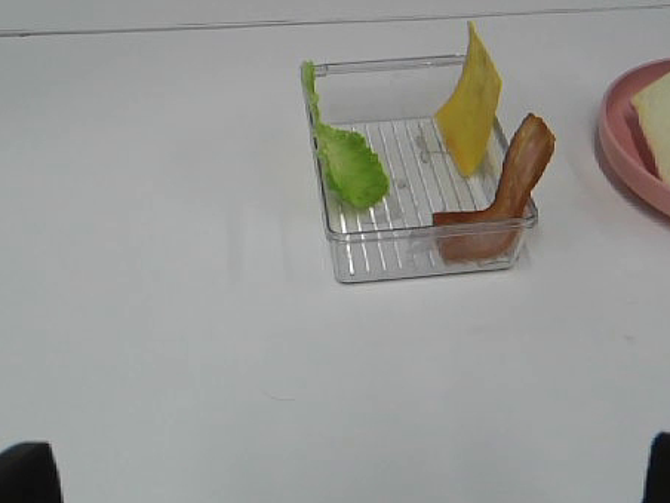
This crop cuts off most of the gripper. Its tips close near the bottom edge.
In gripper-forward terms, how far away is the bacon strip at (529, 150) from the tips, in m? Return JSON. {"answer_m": 0.359}
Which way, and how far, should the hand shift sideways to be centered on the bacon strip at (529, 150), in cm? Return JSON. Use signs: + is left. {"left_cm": -11.7}
